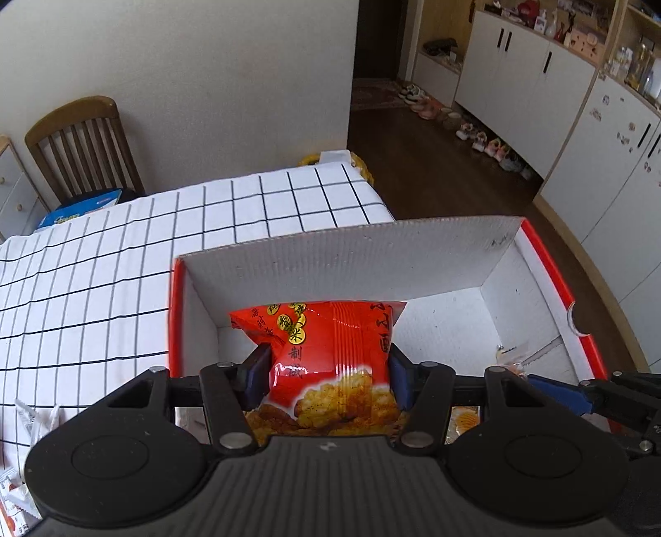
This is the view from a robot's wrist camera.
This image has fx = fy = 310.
**Tell me the distance between the red rice-cracker bag @ (331,351) and point (490,127).**
About 2.002 m, straight-line.

**Of the two, the red rice-cracker bag @ (331,351) and the wooden chair @ (83,144), which one is farther back?**
The wooden chair is the more distant one.

**How far is point (128,174) from where the picture was taken?**
Looks like 0.771 m.

